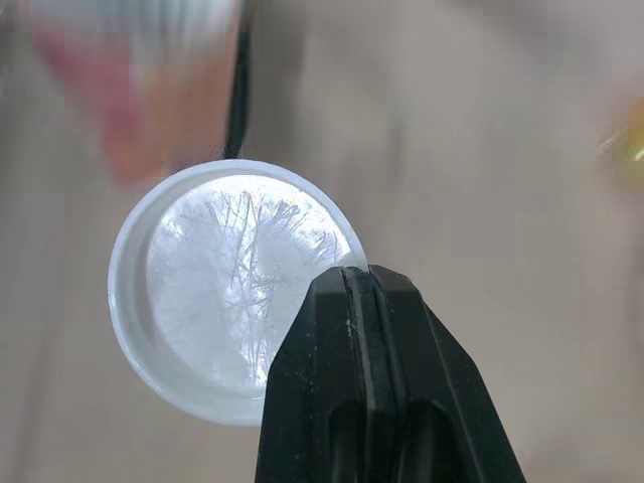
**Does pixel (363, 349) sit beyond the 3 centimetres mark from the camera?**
yes

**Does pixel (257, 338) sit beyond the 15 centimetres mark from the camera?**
no

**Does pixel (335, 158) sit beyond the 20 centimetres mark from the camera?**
yes

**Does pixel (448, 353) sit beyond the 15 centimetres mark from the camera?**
no

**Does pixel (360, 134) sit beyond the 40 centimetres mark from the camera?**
no

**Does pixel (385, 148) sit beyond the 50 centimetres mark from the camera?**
no

